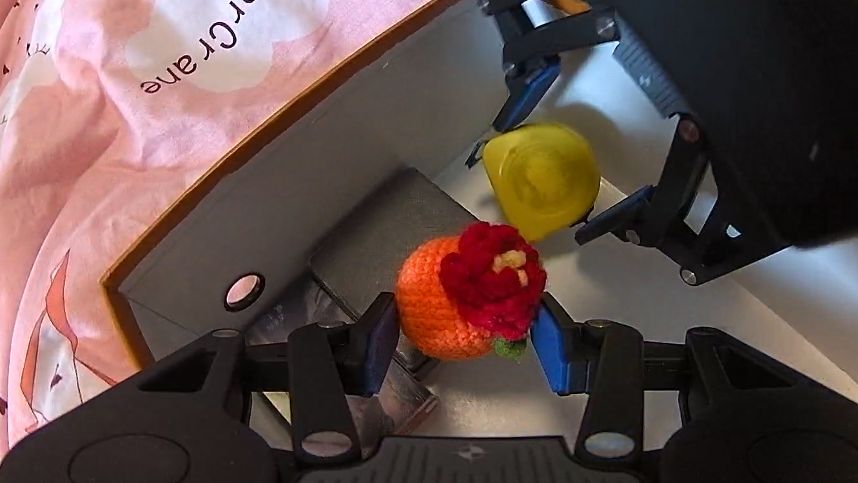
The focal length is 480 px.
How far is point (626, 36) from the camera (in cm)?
13.1
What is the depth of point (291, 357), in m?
0.09
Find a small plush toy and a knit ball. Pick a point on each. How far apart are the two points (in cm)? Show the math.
Small plush toy: pixel (469, 295), depth ≈ 12.9 cm
Knit ball: pixel (434, 324), depth ≈ 13.4 cm
Offset across the image ≈ 1.4 cm
Depth offset = 13.4 - 12.9 = 0.5 cm
Distance = √(offset across the image² + depth offset²) = √(1.4² + 0.5²) = 1.5 cm
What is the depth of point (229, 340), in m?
0.09
